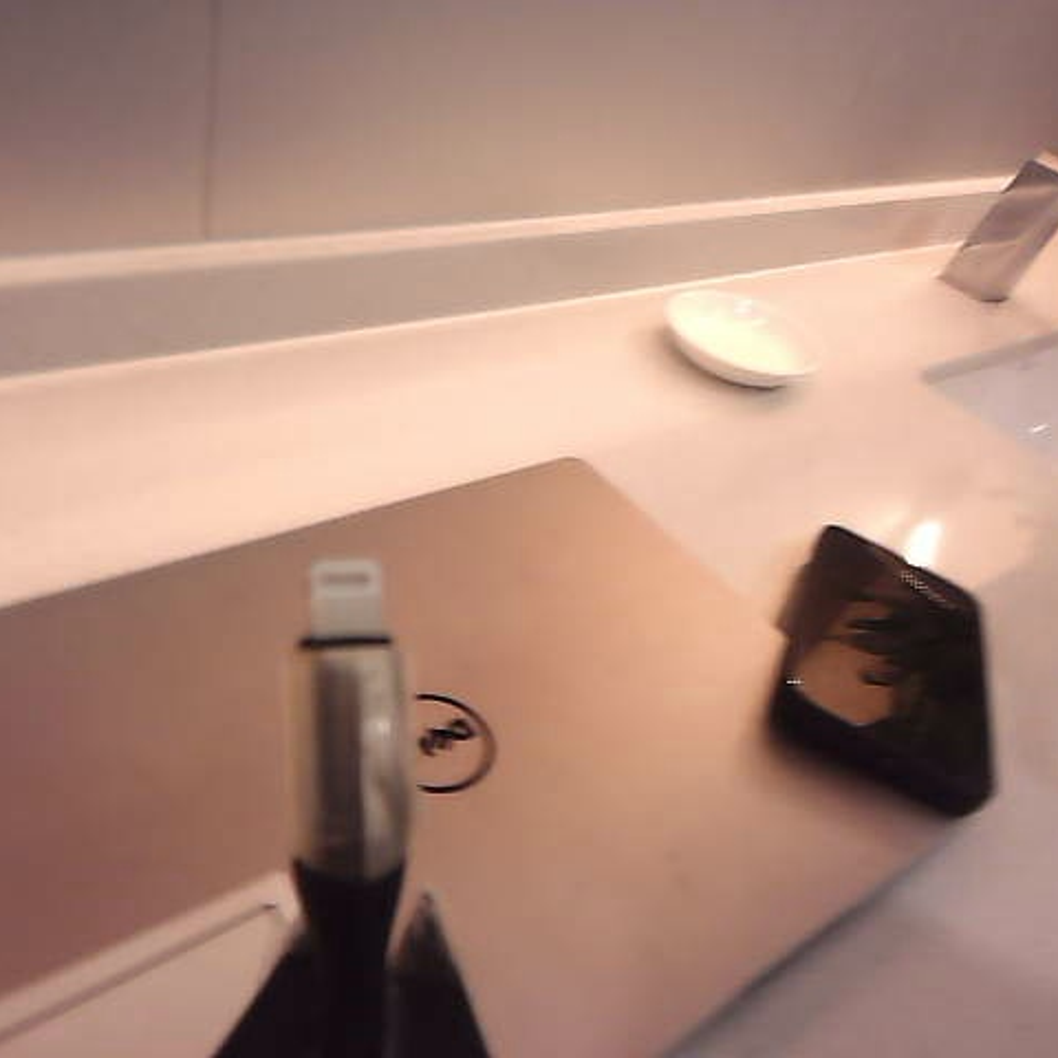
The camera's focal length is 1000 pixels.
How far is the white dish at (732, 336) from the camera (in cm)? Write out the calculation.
Physical size ≈ 9.6 cm
Opposite edges: (668, 323), (813, 355)
Size in the image = √((813 − 668)² + (355 − 323)²) = 148 px
Distance = focal length × physical size ÷ size in the image = 1000 × 9.6 ÷ 148 = 64.9 cm
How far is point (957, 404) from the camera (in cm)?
67.0
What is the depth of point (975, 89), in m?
0.816
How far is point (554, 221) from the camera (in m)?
0.625
